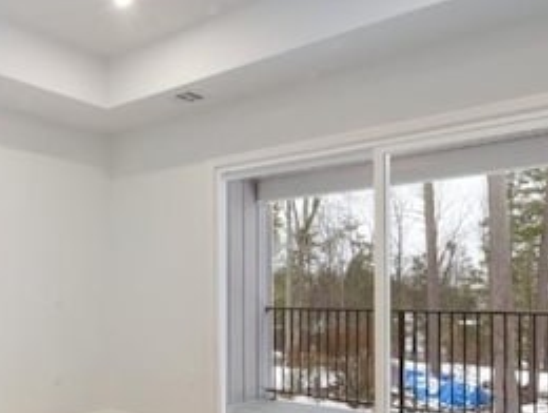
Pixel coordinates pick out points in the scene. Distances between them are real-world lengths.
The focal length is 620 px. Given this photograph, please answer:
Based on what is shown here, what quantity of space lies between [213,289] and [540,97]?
91.5 inches

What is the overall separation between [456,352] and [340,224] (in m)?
1.49

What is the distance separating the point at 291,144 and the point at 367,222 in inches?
56.5

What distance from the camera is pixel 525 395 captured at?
542cm

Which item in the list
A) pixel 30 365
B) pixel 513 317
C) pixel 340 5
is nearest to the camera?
pixel 340 5

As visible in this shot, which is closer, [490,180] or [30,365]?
[30,365]

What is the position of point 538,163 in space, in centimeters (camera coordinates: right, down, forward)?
(184, -26, 504)

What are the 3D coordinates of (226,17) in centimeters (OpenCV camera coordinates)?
(-33, -114, 401)

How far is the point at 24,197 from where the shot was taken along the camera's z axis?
4.47 metres

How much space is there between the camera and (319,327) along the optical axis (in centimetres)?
625

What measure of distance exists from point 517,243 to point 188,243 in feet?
8.93

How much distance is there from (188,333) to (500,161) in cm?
267

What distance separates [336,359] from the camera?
6.19 metres

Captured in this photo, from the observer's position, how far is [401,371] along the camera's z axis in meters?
5.71

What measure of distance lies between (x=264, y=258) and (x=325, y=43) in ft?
11.0

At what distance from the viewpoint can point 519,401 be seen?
543 centimetres

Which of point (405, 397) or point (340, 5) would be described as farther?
point (405, 397)

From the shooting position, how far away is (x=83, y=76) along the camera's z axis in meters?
4.34

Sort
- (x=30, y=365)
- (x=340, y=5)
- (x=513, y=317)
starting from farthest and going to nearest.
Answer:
(x=513, y=317), (x=30, y=365), (x=340, y=5)

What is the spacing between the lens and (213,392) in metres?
4.45

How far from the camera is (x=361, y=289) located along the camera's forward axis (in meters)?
5.82

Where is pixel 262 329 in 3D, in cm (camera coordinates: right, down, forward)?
(-15, 132, 652)

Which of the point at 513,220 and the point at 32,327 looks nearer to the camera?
the point at 32,327
